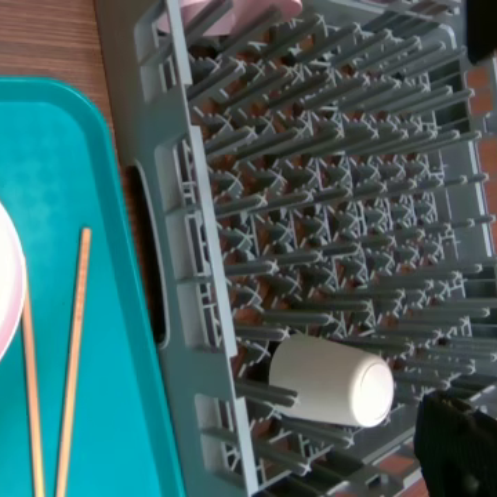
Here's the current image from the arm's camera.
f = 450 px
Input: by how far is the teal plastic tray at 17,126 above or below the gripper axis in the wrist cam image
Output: up: 0.7 centimeters
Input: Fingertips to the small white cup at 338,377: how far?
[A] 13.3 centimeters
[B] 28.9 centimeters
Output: [B]
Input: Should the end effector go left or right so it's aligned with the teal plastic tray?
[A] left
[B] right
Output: [A]
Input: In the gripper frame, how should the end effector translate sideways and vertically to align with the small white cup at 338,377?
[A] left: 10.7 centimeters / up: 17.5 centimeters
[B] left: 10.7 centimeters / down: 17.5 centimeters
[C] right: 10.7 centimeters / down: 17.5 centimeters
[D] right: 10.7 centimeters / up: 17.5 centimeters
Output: [C]
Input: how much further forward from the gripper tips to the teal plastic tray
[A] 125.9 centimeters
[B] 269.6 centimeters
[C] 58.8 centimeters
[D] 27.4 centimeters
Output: [D]
